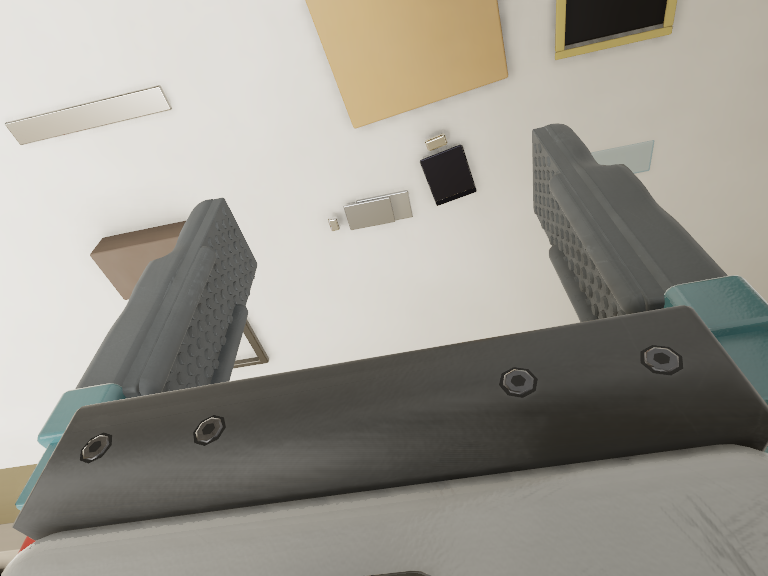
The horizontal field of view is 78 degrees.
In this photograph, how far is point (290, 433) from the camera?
63 mm

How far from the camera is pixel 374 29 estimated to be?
344 mm

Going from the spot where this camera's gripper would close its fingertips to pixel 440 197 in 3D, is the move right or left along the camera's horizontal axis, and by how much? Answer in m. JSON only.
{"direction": "right", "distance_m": 0.053}

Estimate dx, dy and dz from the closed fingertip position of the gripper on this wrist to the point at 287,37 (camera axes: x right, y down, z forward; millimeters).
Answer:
(-72, -161, 202)

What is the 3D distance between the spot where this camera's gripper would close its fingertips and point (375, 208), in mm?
297

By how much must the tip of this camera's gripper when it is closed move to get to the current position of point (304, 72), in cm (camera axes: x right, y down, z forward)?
(-6.2, -14.2, 21.9)

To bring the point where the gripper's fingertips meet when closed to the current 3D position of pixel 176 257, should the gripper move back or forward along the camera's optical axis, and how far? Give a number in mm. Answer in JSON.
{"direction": "back", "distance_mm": 28}

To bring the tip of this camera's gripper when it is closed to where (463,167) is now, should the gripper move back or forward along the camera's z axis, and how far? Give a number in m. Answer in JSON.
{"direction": "forward", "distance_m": 0.268}

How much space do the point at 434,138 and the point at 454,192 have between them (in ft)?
0.20

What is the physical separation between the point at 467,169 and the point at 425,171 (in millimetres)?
38

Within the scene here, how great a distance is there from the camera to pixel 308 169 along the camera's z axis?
42.4 cm

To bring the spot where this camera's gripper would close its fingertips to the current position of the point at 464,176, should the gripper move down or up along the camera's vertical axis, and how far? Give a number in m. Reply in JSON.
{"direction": "up", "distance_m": 0.073}

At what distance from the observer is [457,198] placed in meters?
0.44

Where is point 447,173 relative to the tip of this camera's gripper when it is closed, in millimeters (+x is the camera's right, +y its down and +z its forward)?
(58, -75, 271)

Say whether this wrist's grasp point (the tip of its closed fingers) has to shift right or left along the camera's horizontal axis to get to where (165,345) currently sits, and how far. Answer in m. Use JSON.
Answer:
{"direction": "left", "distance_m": 0.046}

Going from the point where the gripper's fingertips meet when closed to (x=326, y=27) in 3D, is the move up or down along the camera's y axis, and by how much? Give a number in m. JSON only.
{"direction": "up", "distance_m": 0.162}

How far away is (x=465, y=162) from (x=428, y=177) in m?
0.04

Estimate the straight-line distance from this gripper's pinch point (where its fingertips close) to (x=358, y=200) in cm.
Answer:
29.8

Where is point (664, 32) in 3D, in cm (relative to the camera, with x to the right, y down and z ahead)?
(21.0, -19.1, 35.2)

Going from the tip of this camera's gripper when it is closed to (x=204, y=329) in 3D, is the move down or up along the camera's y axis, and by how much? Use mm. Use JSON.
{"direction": "down", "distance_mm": 38}
